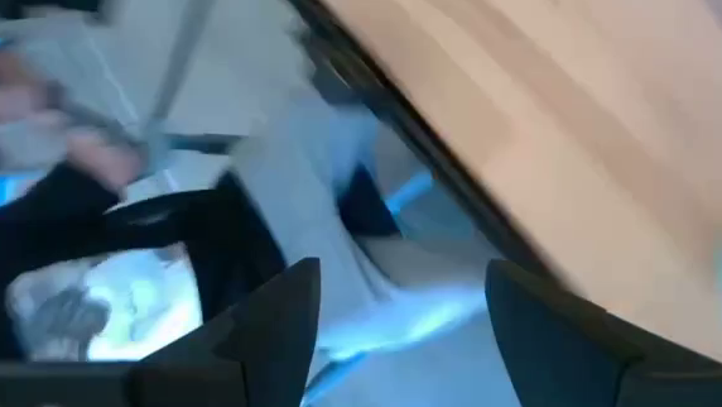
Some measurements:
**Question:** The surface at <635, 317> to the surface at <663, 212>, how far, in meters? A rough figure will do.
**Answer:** That's roughly 0.08 m.

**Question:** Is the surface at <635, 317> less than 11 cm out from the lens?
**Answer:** No

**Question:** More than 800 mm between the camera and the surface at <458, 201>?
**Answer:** No

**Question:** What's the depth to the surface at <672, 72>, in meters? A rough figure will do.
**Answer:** It's roughly 0.24 m from the lens.

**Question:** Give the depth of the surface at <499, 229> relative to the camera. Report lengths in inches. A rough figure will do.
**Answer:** Looks like 12 in.

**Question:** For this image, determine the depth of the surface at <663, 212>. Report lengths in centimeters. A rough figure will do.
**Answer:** The camera is 25 cm from the surface at <663, 212>.

